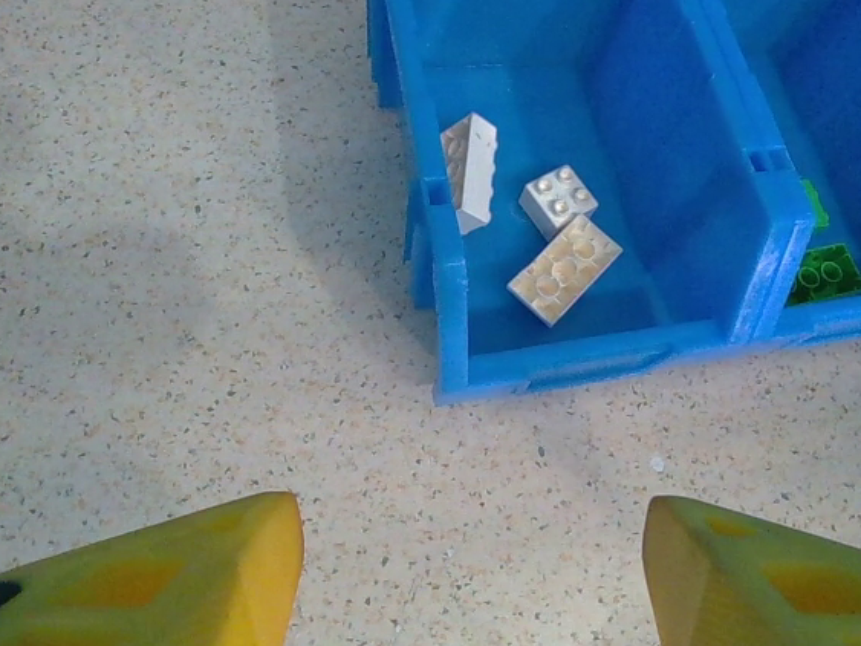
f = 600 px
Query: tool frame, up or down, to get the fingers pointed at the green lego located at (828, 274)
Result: down
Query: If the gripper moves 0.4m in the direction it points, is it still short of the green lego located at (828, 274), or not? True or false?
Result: false
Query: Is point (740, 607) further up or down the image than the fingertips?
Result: down
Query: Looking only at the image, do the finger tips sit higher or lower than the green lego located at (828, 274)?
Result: lower
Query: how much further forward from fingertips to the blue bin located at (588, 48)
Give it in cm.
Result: 35.6
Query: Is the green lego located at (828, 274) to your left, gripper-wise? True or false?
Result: false
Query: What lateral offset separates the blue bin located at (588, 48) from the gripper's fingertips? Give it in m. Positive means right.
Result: +0.074
